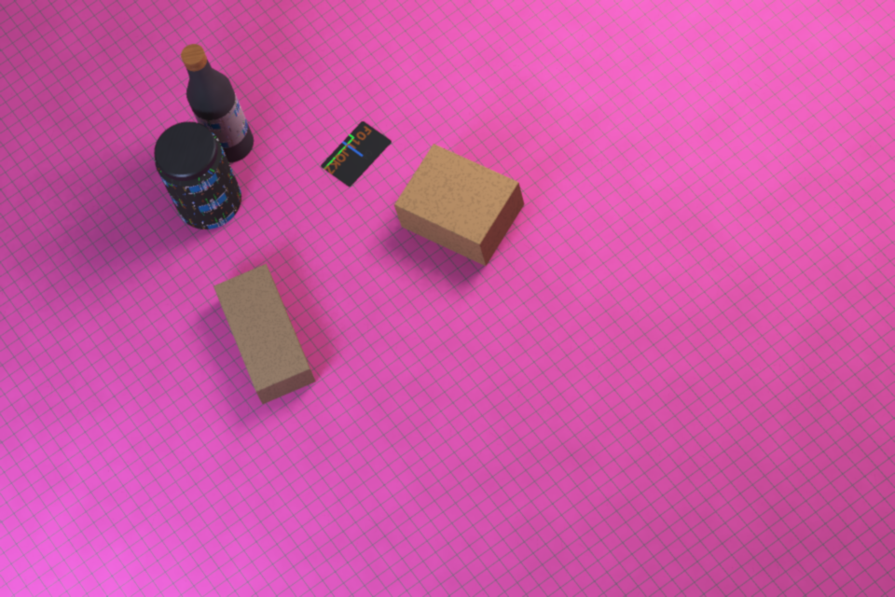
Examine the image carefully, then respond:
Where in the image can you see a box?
[264,334]

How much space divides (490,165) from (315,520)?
20.96 inches

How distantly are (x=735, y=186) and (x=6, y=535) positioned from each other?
3.370 feet

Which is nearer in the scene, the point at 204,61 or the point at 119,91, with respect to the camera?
the point at 204,61

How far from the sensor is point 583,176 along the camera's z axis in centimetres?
353.4

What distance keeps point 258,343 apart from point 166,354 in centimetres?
13.7

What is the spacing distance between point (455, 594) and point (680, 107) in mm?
721

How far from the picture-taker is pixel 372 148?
11.802ft

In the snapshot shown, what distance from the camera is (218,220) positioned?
3.56 metres

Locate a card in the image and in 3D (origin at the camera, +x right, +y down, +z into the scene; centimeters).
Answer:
[356, 154], at (-12.0, -19.0, 359.7)

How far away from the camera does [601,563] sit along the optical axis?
129.85 inches

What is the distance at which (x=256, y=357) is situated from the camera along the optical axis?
11.291 ft

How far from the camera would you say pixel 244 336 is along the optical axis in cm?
345.7

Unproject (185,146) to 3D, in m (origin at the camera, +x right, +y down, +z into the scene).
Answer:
(-0.333, -0.193, 3.468)

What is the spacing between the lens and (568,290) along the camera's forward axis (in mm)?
3465

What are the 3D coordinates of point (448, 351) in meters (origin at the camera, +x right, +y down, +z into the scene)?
(0.002, 0.067, 3.453)

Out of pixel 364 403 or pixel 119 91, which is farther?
pixel 119 91

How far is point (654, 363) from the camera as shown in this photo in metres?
3.40

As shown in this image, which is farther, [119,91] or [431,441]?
[119,91]
